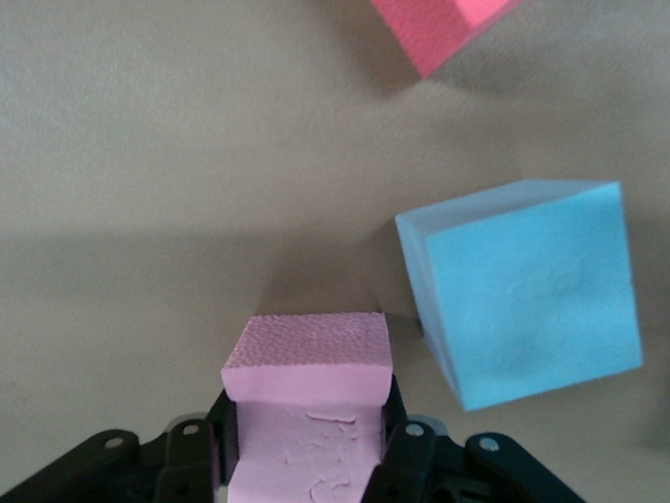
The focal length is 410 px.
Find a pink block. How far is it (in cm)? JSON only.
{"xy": [308, 377], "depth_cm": 13.2}
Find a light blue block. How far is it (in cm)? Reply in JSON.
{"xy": [519, 266], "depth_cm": 11.7}
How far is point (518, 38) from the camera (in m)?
0.162
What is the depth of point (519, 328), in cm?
12.1
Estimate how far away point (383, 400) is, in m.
0.131
